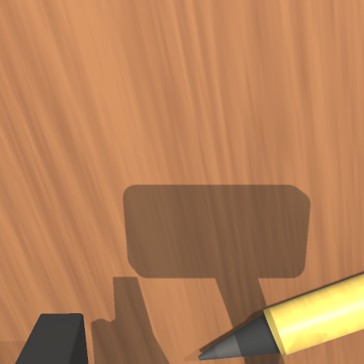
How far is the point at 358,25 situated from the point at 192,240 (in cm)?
9.5

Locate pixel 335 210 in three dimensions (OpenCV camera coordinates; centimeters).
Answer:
(5.9, 1.1, 14.8)

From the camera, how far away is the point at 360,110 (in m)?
0.13

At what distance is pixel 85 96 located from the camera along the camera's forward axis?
12.7 centimetres

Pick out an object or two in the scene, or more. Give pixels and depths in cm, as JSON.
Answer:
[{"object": "marker", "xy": [359, 302], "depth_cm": 14.4}]

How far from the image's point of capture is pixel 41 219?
0.468 feet

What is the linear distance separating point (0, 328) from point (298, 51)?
0.543 ft

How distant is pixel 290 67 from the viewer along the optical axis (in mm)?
127

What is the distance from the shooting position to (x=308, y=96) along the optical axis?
5.16 inches

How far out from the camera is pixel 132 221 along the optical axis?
145 mm

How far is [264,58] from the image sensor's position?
0.412ft

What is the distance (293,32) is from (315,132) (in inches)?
1.40

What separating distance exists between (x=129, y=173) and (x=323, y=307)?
0.09 m

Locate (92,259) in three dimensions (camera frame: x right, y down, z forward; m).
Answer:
(-0.037, 0.032, 0.150)

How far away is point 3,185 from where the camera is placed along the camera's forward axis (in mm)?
137
